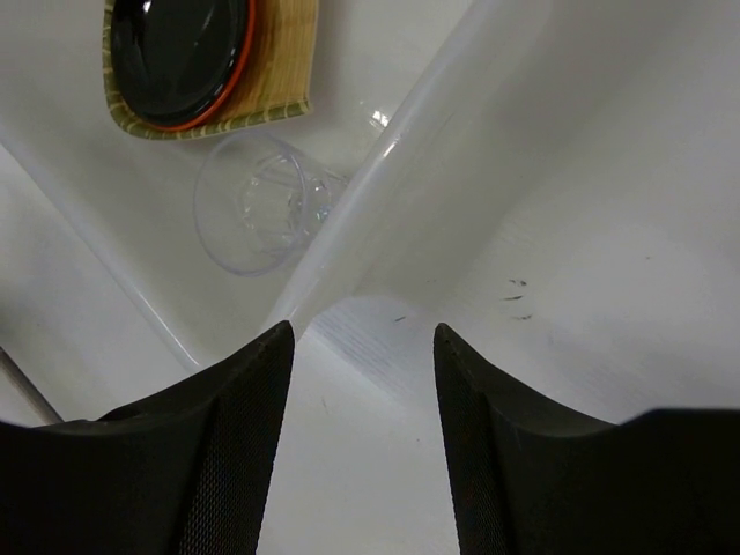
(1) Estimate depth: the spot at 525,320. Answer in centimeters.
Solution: Its depth is about 28.9 centimeters.
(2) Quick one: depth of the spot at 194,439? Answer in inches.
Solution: Its depth is about 2.8 inches.
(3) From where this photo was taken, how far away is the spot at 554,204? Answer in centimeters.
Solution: The spot at 554,204 sits about 27.7 centimeters away.
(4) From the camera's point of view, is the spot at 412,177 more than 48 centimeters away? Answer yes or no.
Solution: no
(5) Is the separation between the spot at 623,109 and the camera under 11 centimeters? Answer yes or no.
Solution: no
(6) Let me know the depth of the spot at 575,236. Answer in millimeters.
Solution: Roughly 273 millimeters.
